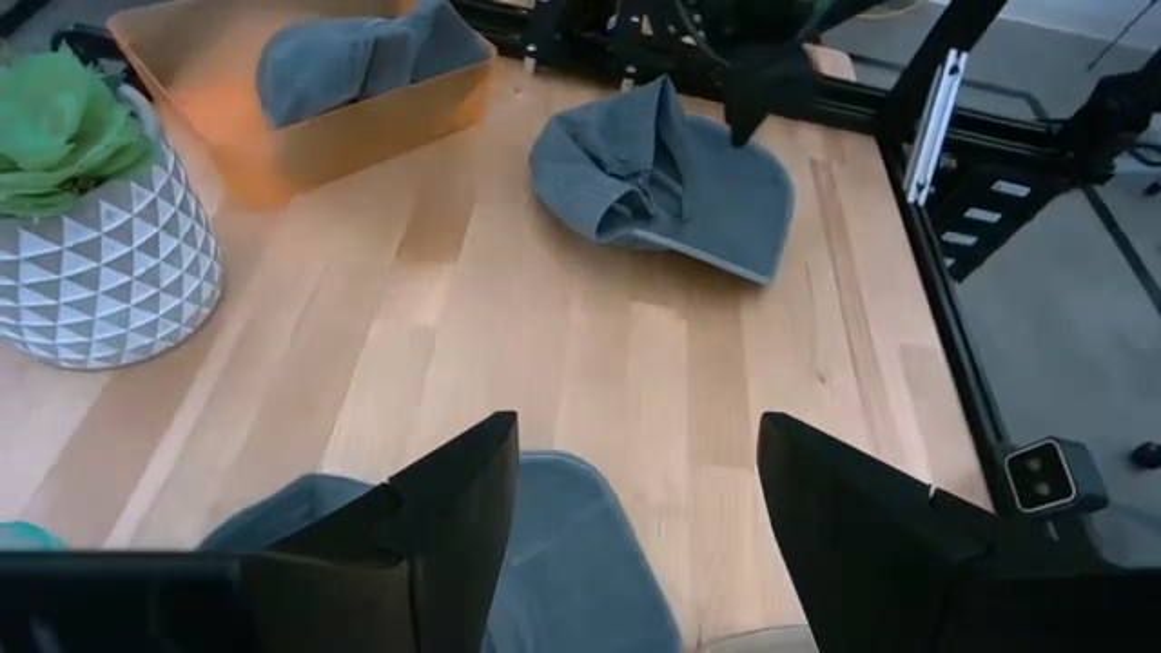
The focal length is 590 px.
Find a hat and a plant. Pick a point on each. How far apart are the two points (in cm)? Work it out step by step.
Hat: at (599, 164), depth ≈ 53.0 cm
Plant: at (75, 138), depth ≈ 28.5 cm
Offset in the image plane ≈ 26.8 cm
Depth offset = 53.0 - 28.5 = 24.5 cm
Distance = √(offset in the image plane² + depth offset²) = √(26.8² + 24.5²) = 36.3 cm
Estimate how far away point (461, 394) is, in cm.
40.9
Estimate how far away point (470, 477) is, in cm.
7.5
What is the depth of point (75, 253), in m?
0.30
